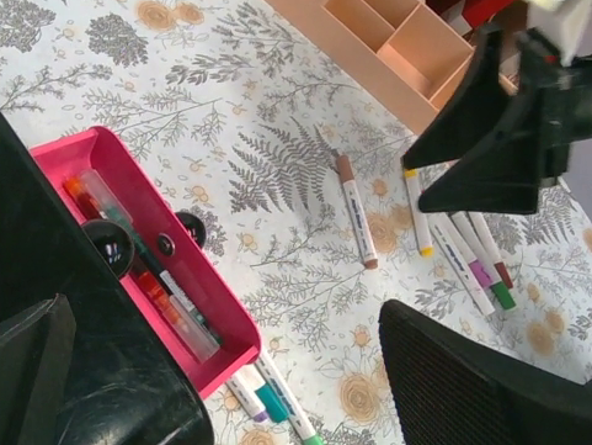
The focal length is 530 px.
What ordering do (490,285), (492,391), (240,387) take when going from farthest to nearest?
(490,285)
(240,387)
(492,391)

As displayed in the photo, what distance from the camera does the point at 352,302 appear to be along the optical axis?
0.493 meters

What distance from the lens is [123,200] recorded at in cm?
33.0

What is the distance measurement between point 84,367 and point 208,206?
28.7cm

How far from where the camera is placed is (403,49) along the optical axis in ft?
2.159

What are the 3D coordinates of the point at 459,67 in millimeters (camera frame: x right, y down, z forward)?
(181, -174, 626)

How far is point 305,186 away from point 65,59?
25.0 centimetres

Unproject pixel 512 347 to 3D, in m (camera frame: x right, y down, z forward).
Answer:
(0.223, 0.130, 0.578)

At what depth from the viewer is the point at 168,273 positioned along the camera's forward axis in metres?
0.327

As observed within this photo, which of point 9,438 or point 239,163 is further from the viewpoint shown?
point 239,163

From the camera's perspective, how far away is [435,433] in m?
0.111

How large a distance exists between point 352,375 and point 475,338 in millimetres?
165

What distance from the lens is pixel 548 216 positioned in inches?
28.37

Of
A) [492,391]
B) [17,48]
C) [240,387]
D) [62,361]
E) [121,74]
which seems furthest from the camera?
[121,74]

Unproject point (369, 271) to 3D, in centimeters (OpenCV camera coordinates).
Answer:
(6.9, 4.8, 52.1)

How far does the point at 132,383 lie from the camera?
0.183 m

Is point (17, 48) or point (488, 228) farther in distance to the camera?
point (488, 228)

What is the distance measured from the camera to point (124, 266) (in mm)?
232

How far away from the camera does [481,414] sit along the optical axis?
0.090 metres

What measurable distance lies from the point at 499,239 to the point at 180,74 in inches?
16.04

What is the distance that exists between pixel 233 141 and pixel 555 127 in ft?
0.886

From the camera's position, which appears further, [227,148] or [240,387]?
[227,148]

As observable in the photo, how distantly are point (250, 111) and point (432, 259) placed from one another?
244 millimetres
